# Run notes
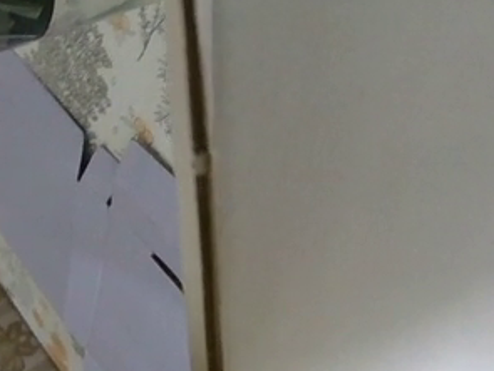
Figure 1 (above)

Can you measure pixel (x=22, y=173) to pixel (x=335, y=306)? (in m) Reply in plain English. It's about 0.447 m.
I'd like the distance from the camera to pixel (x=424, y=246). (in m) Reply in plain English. Roughly 0.111 m.
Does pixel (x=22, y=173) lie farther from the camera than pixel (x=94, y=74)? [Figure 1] yes
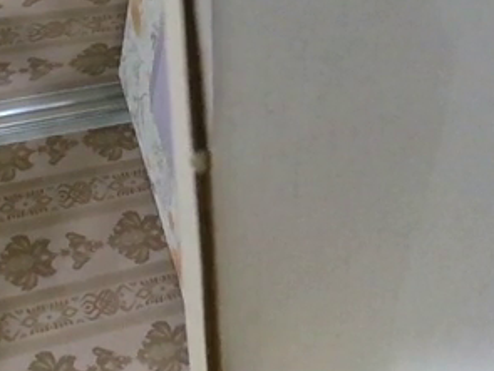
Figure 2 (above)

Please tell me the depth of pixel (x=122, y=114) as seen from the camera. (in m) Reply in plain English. About 0.848 m from the camera.
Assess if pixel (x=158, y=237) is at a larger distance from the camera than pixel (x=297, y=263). yes
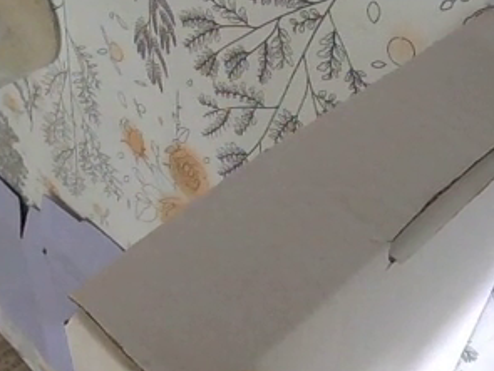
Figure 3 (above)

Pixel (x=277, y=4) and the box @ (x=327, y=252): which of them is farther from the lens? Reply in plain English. Pixel (x=277, y=4) lies farther out.
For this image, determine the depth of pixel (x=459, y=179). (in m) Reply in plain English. Roughly 0.122 m.
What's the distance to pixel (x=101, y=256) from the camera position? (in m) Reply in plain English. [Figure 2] I'd say 0.783 m.
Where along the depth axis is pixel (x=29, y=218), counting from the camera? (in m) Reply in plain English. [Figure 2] Roughly 0.778 m from the viewpoint.
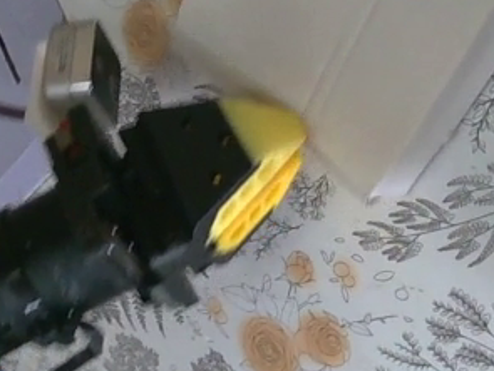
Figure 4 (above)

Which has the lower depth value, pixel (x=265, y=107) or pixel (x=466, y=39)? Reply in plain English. Pixel (x=466, y=39), it seems.
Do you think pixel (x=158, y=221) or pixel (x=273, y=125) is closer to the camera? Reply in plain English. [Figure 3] Pixel (x=273, y=125).
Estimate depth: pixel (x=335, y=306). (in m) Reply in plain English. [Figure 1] Depth: 0.106 m.
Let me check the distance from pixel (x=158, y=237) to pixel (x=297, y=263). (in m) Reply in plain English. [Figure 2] Somewhere around 0.723 m.
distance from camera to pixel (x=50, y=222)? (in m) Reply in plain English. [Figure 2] Roughly 0.782 m from the viewpoint.
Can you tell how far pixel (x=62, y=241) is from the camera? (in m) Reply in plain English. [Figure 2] I'd say 0.778 m.
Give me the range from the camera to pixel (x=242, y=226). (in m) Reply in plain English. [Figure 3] Roughly 0.107 m from the viewpoint.
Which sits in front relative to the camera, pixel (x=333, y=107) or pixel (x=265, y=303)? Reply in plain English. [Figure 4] Pixel (x=333, y=107) is closer to the camera.
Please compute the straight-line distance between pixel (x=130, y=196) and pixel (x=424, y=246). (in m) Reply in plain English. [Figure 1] My estimate is 0.301 m.
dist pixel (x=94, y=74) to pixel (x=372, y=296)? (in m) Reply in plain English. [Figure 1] It's about 0.289 m.
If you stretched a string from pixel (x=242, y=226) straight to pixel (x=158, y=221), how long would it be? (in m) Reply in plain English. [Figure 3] It comes to 0.249 m.
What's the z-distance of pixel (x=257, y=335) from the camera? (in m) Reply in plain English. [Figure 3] Roughly 0.094 m.
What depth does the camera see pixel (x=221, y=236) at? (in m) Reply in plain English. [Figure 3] The camera is 0.105 m from pixel (x=221, y=236).
